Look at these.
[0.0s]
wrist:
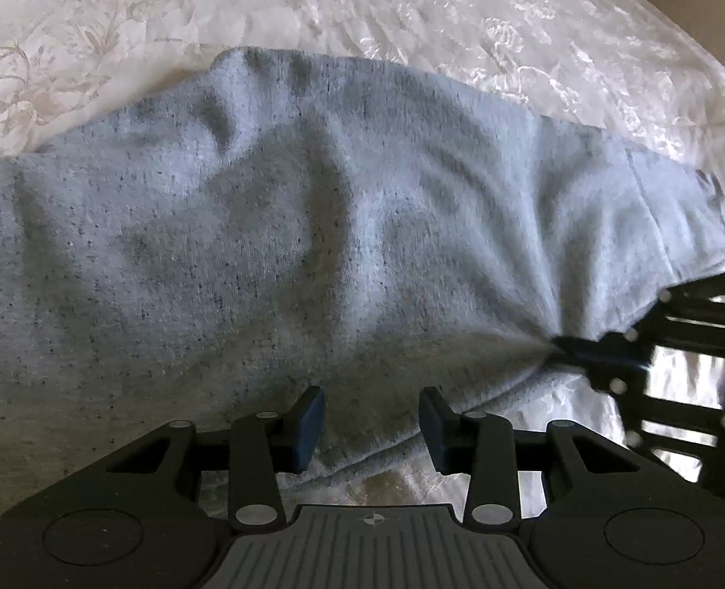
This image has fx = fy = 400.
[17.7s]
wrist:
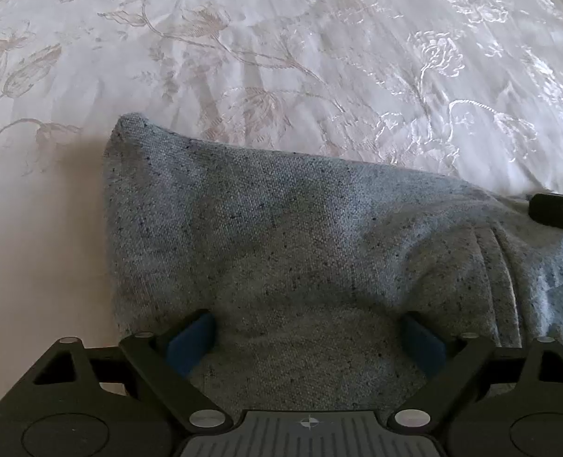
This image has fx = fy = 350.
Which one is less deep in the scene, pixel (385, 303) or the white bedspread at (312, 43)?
pixel (385, 303)
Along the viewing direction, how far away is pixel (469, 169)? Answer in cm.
19.1 centimetres
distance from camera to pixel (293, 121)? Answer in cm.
19.5 centimetres
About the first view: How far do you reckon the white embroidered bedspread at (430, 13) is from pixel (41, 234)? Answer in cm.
35.8 centimetres
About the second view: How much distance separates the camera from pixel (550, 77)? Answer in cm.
24.4 centimetres
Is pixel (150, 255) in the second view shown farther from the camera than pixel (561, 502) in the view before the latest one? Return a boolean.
true
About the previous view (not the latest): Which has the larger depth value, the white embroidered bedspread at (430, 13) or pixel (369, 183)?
the white embroidered bedspread at (430, 13)
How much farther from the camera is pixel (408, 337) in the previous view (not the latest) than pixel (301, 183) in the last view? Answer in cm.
3.1 centimetres
